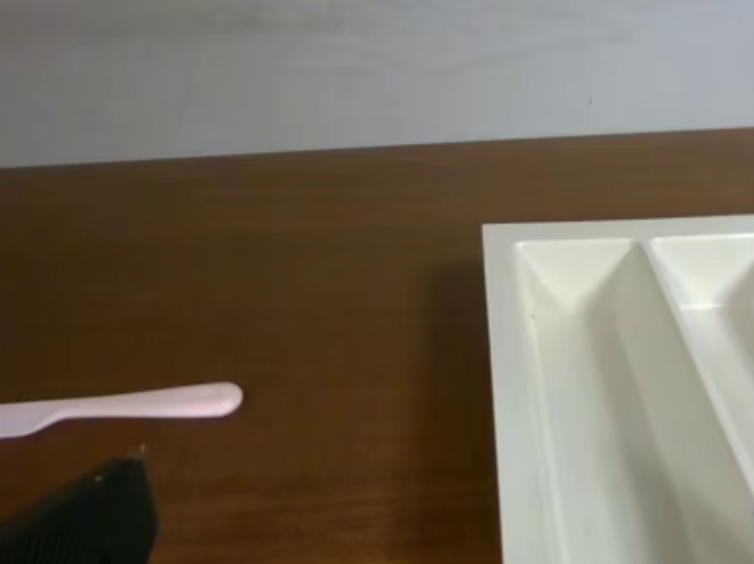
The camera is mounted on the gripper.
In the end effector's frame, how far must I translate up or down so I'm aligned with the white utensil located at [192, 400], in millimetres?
down by 144

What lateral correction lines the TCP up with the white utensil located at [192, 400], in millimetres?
left by 143

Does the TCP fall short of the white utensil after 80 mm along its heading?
yes

